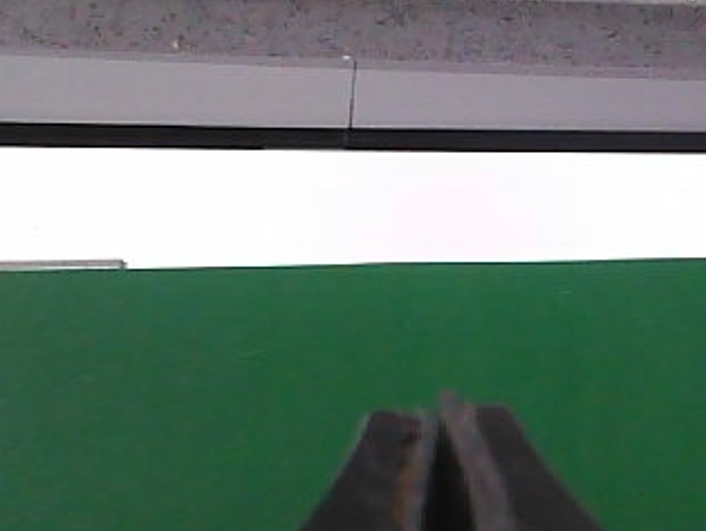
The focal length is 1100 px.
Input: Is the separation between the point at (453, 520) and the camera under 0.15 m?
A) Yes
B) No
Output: A
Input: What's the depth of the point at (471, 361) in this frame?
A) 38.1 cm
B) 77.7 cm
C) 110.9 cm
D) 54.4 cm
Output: A
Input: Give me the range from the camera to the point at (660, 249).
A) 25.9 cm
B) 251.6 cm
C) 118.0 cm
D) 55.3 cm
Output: D
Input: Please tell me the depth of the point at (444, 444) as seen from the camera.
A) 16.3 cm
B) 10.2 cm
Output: B
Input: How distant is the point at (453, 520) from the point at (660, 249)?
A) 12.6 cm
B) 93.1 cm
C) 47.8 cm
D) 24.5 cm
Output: C
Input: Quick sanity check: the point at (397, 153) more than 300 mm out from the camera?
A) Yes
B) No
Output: A
